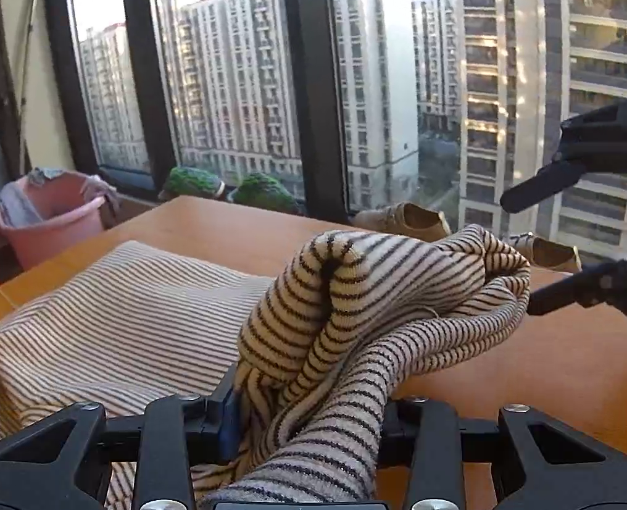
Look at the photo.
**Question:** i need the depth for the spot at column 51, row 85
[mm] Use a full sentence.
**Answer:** The distance from the camera to the spot at column 51, row 85 is 1706 millimeters.

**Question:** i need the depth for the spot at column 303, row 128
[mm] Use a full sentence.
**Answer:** The distance from the camera to the spot at column 303, row 128 is 1037 millimeters.

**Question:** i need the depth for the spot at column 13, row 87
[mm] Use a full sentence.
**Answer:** The distance from the camera to the spot at column 13, row 87 is 1565 millimeters.

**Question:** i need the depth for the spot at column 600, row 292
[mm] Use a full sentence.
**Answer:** The distance from the camera to the spot at column 600, row 292 is 190 millimeters.

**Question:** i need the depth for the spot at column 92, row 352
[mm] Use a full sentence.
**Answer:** The distance from the camera to the spot at column 92, row 352 is 239 millimeters.

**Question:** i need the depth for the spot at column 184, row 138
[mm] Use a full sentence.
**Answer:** The distance from the camera to the spot at column 184, row 138 is 1453 millimeters.

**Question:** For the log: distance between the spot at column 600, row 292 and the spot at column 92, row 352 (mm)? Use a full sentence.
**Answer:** Between the spot at column 600, row 292 and the spot at column 92, row 352, the distance is 272 millimeters.

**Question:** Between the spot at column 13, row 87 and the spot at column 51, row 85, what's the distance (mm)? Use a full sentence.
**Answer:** Taking depth into account, the spot at column 13, row 87 and the spot at column 51, row 85 are 187 millimeters apart.

